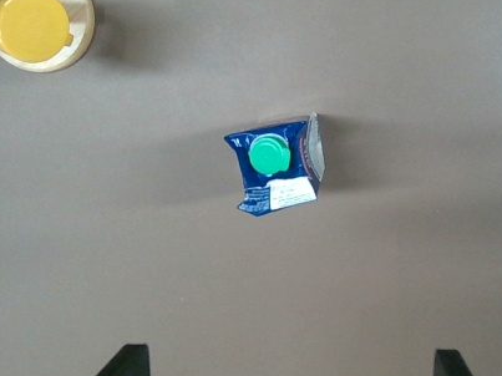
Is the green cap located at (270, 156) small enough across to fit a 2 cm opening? no
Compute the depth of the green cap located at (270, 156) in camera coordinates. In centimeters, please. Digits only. 39.2
